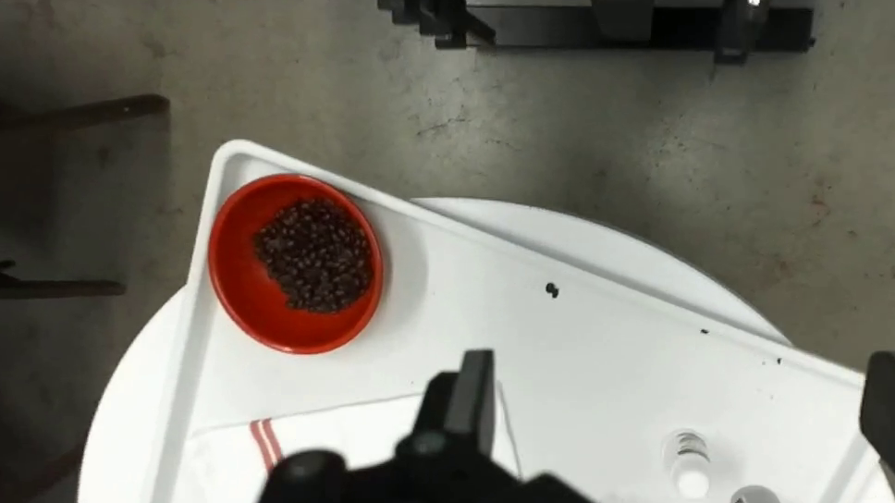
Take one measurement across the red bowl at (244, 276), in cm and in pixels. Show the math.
Real size ≈ 16.2 cm
Edges: (278, 351), (314, 179)
Size in the image = √((314 − 278)² + (351 − 179)²) = 176 px
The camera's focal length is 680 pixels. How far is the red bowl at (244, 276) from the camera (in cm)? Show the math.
Depth = focal length × real size ÷ size in the image = 680 × 16.2 ÷ 176 = 62.6 cm
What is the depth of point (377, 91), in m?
1.374
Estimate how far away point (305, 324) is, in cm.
65.2
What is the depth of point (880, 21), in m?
1.207
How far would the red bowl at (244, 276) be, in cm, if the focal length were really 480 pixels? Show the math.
Depth = focal length × real size ÷ size in the image = 480 × 16.2 ÷ 176 = 44.2 cm
